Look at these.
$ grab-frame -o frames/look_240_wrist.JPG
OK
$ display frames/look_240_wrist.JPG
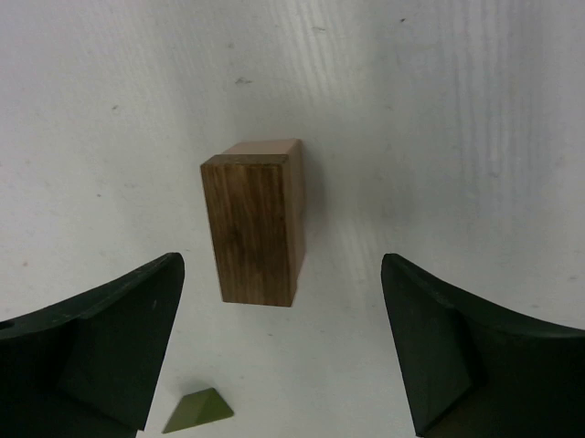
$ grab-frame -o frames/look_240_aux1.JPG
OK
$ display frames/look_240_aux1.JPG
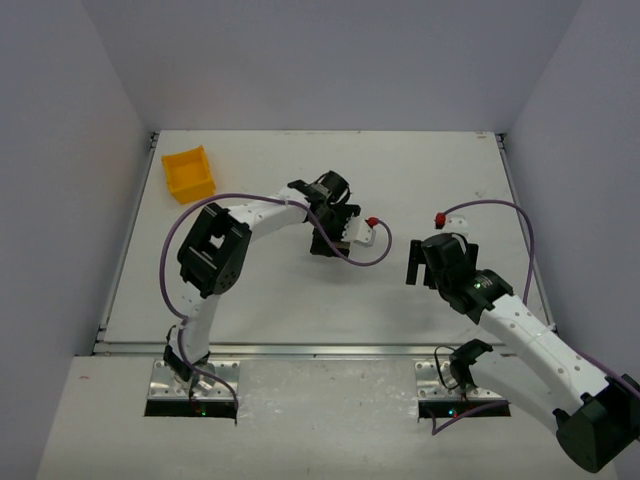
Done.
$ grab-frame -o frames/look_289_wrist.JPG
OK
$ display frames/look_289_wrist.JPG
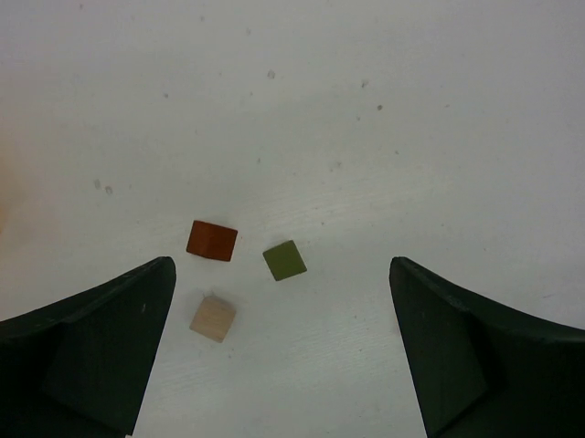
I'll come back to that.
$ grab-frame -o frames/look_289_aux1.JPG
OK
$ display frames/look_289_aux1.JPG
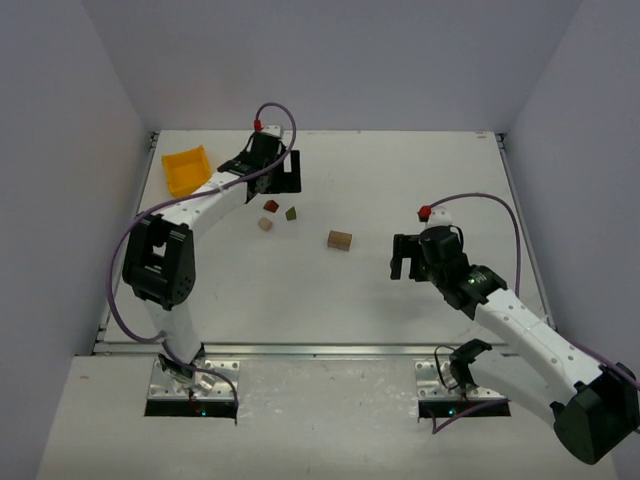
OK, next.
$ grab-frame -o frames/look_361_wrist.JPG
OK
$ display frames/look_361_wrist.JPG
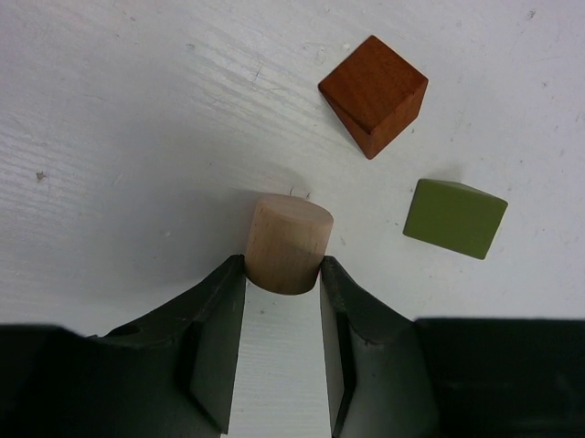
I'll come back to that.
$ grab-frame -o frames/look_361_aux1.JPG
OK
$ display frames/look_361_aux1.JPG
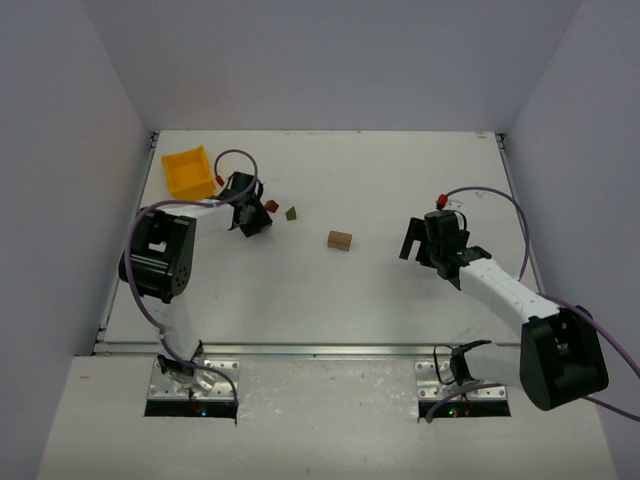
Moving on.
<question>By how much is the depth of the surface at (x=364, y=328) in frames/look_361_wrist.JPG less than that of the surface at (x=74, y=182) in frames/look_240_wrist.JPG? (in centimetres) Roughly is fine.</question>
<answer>11</answer>
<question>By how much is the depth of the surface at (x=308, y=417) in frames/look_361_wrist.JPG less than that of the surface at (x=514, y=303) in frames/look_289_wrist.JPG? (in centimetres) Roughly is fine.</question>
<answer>14</answer>
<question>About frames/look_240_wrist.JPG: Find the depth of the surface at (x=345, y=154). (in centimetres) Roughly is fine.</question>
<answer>16</answer>
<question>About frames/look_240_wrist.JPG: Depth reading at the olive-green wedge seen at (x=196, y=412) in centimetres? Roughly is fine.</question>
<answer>22</answer>
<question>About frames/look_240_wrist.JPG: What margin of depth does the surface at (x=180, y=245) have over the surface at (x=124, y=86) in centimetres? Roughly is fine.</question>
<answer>3</answer>
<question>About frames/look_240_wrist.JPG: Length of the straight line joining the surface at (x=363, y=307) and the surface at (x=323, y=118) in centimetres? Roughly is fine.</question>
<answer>10</answer>
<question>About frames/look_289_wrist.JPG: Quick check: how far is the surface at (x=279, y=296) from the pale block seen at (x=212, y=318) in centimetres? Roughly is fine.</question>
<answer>6</answer>
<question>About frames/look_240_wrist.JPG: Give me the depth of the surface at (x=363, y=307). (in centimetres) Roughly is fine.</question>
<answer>19</answer>
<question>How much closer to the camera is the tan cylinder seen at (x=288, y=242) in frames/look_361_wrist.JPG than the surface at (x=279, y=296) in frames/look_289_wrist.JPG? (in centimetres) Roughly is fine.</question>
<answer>20</answer>
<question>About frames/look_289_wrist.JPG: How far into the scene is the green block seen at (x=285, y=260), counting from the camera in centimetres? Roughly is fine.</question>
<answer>31</answer>
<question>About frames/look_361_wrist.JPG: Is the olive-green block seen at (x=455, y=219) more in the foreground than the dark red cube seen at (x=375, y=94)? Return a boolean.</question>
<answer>False</answer>
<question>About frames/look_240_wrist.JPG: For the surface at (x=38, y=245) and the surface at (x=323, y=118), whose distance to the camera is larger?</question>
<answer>surface at (x=38, y=245)</answer>
